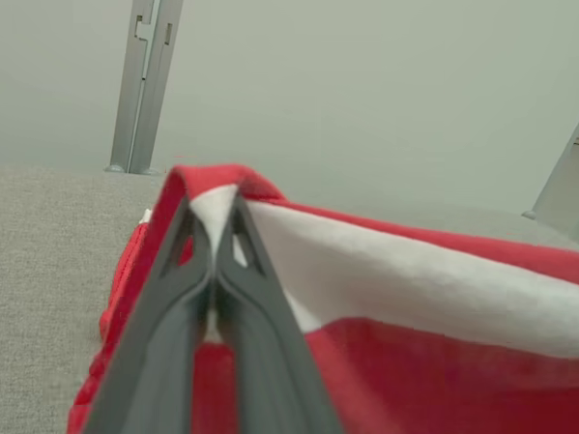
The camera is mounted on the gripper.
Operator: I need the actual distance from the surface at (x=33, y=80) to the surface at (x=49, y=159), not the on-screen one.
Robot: 13.8 cm
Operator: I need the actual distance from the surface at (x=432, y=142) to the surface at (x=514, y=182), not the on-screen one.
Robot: 28.2 cm
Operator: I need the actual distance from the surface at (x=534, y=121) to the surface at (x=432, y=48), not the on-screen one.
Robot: 34.3 cm
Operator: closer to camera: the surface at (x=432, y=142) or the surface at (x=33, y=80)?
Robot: the surface at (x=33, y=80)
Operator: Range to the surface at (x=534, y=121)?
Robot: 113.0 cm
